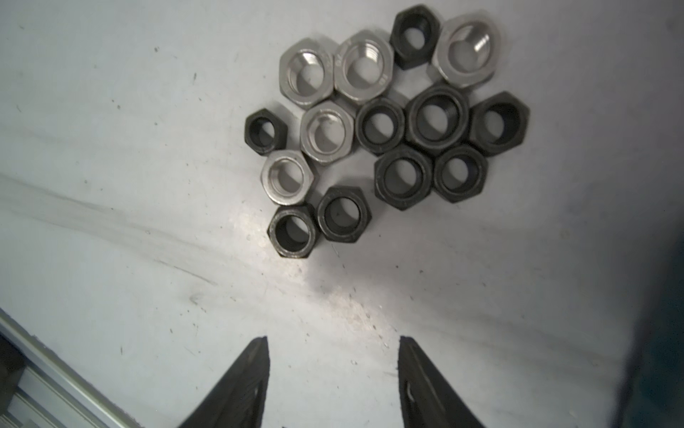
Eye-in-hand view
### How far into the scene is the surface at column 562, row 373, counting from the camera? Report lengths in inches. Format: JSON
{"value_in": 4.5}

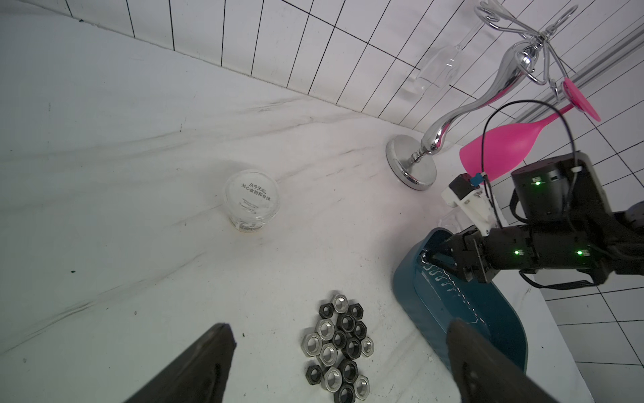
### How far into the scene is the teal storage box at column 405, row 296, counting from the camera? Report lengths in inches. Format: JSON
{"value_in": 14.2}

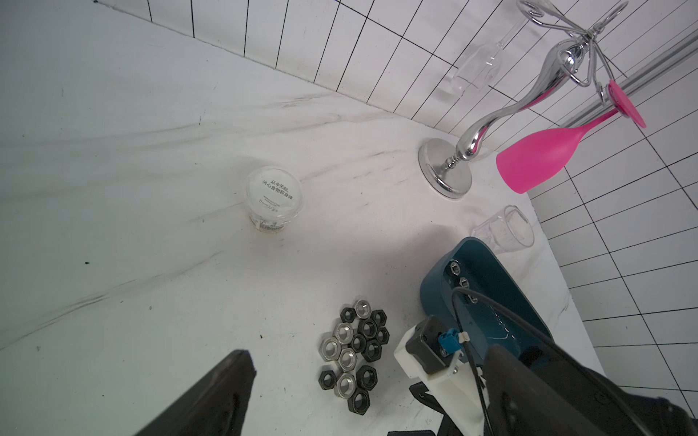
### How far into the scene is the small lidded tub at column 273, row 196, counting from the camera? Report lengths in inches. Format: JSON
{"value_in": 11.5}

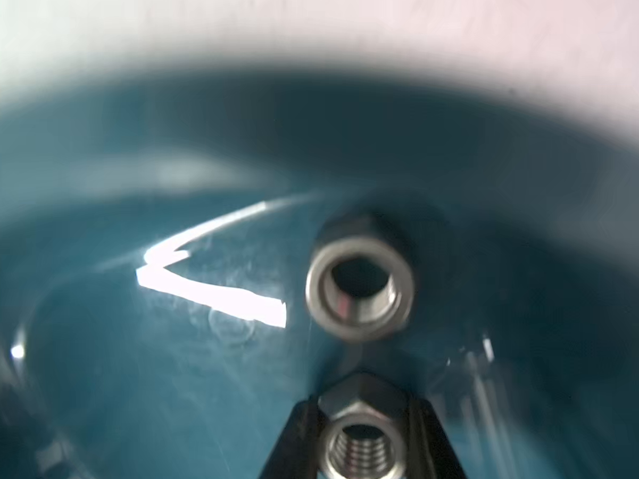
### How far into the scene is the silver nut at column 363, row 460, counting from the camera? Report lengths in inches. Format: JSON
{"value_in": 3.5}

